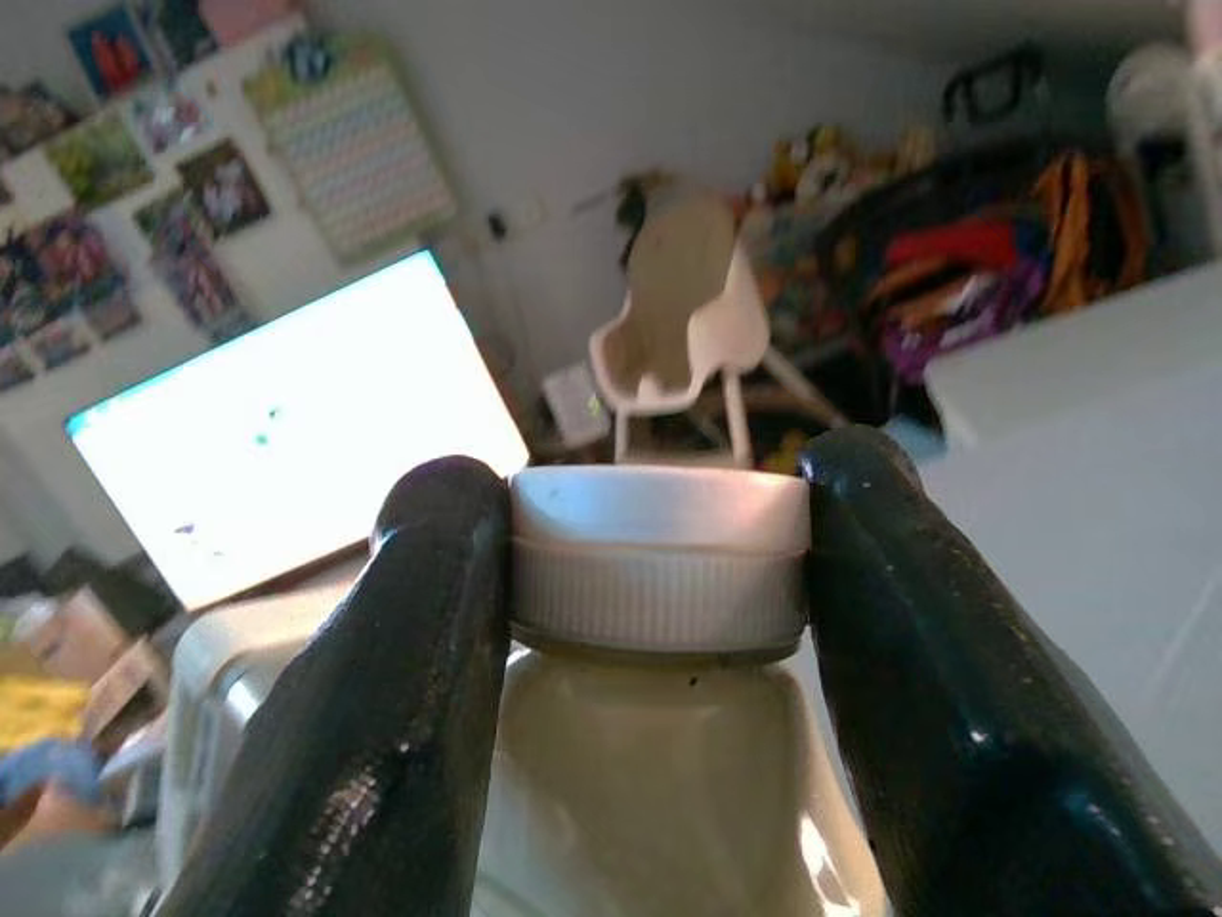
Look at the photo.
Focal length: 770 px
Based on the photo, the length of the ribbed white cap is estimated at 0.033 metres.
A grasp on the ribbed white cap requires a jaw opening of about 0.021 metres.
